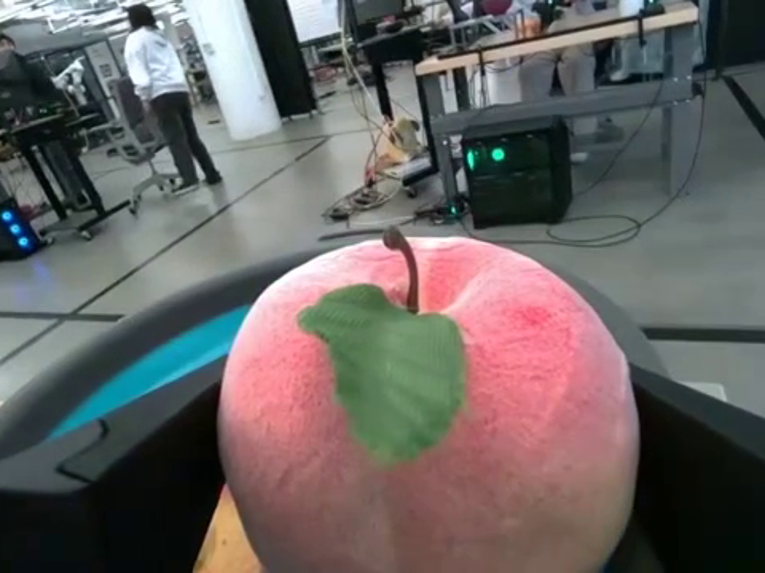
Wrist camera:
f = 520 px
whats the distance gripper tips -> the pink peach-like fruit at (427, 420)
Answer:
1.6 in.
